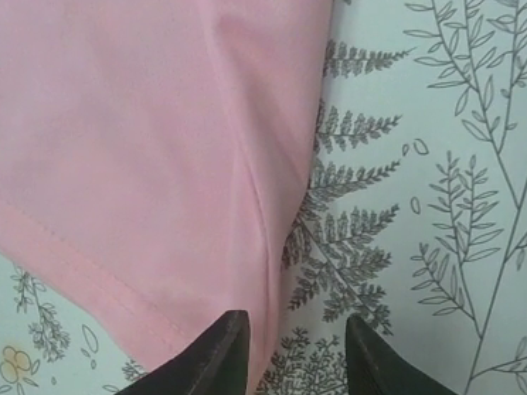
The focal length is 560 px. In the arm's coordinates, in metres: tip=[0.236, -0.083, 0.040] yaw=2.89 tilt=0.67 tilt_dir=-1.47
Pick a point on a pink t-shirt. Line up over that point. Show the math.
Pink t-shirt: at (91, 82)
Going straight down, the gripper lands at: (320, 291)
Gap right in the image ~ -0.079 m
Gap up in the image ~ 0.064 m
Image right, in the arm's axes = (cos(yaw), sin(yaw)) = (cos(2.89), sin(2.89)) = (-0.969, 0.249)
Image up, in the arm's axes = (-sin(yaw), cos(yaw)) = (-0.249, -0.969)
Move = gap right * image right + gap up * image up = -0.079 * (-0.969, 0.249) + 0.064 * (-0.249, -0.969) = (0.061, -0.082) m
Goal = tip + move = (0.236, -0.083) + (0.061, -0.082) = (0.297, -0.165) m
Length of the move = sqrt(0.061**2 + (-0.082)**2) = 0.102 m
Lined up before moving (within 0.02 m)? 0.102 >= 0.02, so no
